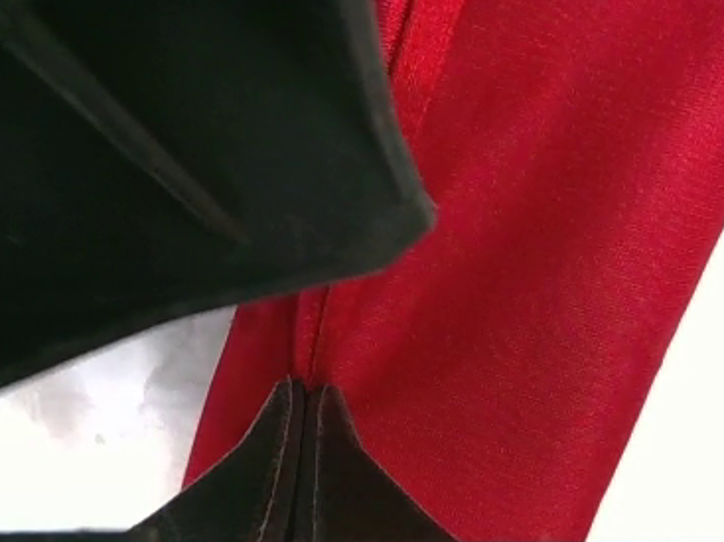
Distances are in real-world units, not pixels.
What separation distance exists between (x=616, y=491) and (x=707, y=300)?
46mm

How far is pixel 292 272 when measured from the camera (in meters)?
0.100

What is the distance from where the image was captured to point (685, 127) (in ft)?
0.476

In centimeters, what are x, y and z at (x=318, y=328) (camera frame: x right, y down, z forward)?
(-0.8, 1.1, 15.0)

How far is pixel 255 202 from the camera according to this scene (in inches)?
3.57

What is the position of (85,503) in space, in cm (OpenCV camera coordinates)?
(-6.0, 5.1, 16.5)

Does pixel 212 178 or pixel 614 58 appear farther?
pixel 614 58

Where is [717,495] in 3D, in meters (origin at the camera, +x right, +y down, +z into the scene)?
(0.078, 0.050, 0.169)

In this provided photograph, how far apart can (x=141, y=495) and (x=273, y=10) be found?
0.123 metres

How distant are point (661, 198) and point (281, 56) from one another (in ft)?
0.309

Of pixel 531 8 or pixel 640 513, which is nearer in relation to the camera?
pixel 531 8

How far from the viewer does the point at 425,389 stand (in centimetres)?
15.9

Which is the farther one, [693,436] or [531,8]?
[693,436]

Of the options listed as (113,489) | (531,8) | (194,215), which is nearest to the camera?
(194,215)

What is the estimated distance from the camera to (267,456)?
10.3 centimetres

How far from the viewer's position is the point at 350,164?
94mm

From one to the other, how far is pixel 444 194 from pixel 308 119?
0.065m

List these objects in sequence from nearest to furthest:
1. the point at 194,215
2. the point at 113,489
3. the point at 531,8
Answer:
the point at 194,215
the point at 531,8
the point at 113,489

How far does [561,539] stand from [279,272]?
106 millimetres

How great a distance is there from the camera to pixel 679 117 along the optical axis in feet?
0.474

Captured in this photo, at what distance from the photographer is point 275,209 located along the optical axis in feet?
0.304

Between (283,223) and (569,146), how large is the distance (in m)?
0.075

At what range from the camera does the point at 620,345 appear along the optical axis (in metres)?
0.155
